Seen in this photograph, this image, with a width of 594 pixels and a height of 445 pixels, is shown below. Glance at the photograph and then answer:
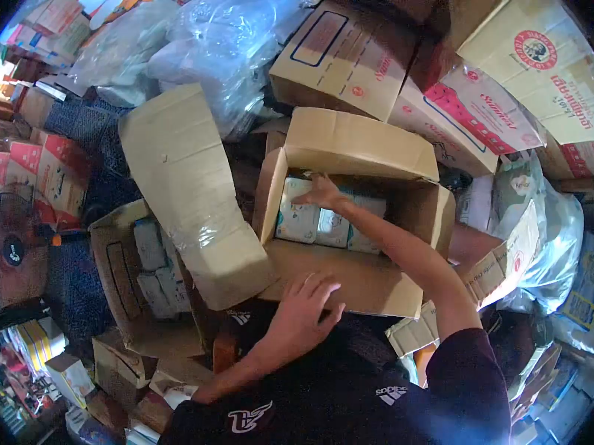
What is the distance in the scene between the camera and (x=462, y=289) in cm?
28.2

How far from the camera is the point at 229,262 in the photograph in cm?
34.0

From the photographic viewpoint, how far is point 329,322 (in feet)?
1.020

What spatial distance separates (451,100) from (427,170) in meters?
0.268

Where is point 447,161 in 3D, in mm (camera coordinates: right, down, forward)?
(530, -217, 658)

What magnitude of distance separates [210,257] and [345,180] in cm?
41.3

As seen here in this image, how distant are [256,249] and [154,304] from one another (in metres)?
0.475

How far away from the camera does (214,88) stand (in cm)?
50.6

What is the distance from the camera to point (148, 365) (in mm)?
591

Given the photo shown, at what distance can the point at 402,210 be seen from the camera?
534mm

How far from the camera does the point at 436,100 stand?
1.608ft

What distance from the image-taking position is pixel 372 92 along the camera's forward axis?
1.714ft

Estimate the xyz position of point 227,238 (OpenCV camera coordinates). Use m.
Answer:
(-0.109, 0.025, 0.346)

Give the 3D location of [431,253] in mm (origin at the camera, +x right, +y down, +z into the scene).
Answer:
(230, 52, 340)

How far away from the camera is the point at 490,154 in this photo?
52.3 cm

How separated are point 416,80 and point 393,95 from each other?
4.45 inches

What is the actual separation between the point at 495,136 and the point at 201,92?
2.462ft
